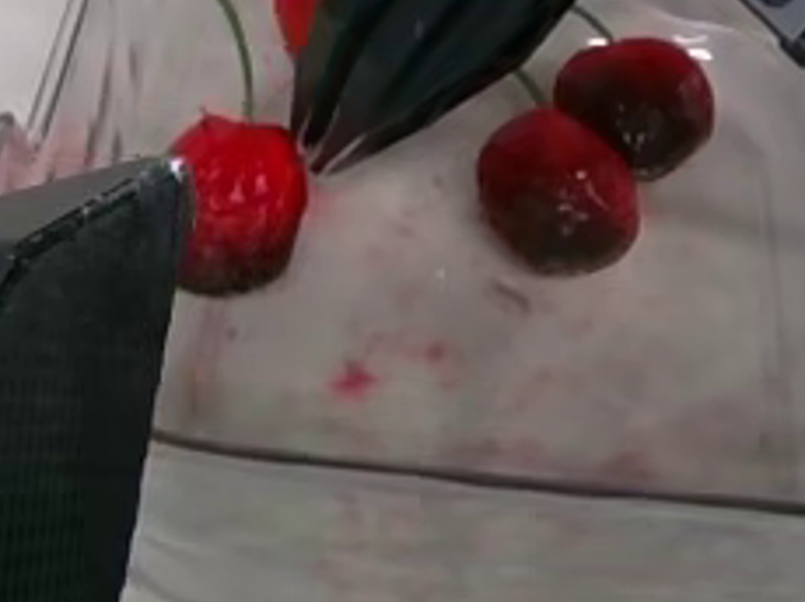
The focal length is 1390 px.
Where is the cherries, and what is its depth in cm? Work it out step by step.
Location: (565, 180)
Edges: (495, 135), (617, 256)
Span in pixels = √((617 - 495)² + (256 - 135)²) = 172 px
Physical span ≈ 3.2 cm
Distance from the camera = focal length × physical span / span in pixels = 1390 × 3.2 / 172 = 25.9 cm
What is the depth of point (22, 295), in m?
0.07
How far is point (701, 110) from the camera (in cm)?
27.8
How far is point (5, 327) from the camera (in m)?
0.07
